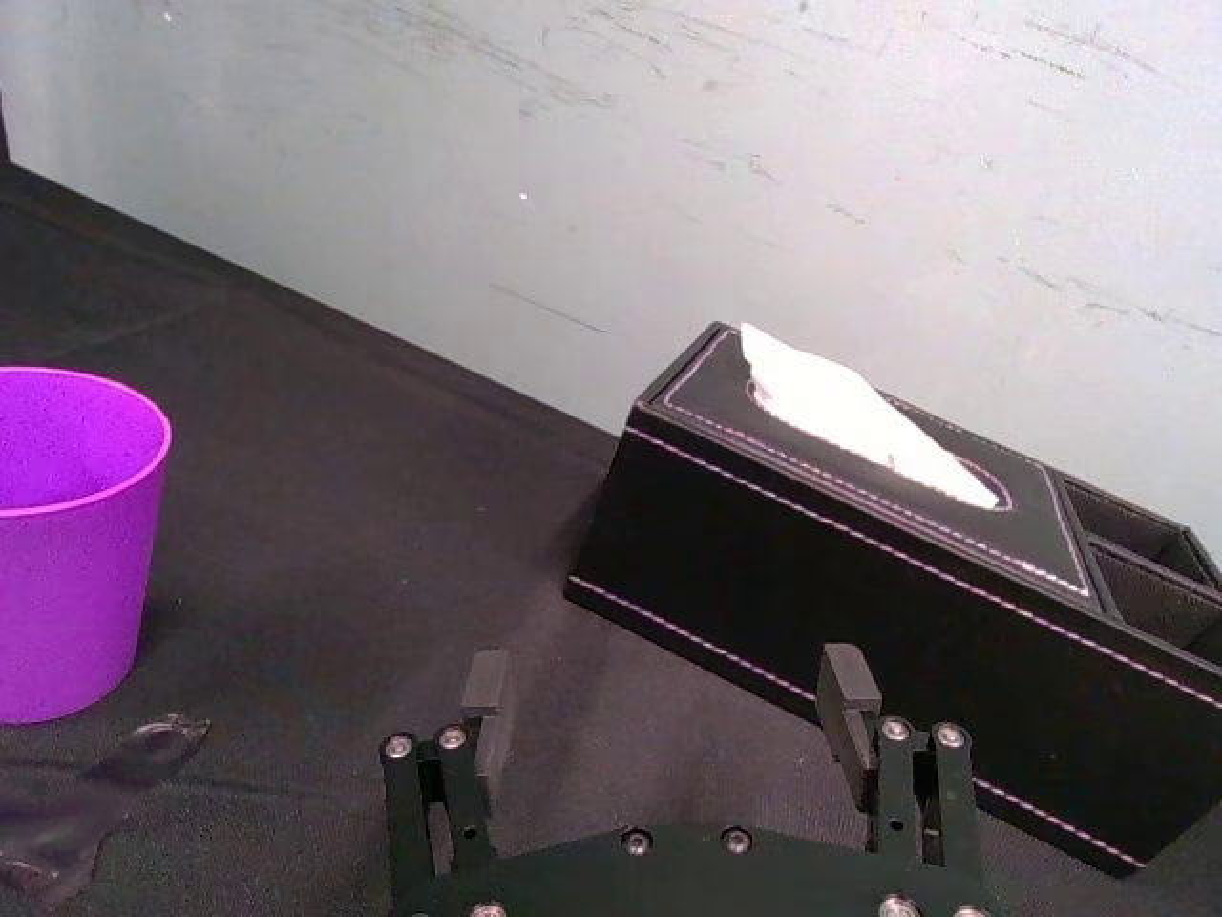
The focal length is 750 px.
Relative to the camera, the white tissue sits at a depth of thirty centimetres.
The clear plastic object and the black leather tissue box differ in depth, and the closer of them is the clear plastic object.
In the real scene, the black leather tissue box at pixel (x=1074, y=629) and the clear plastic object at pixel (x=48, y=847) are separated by thirty centimetres, point to point.
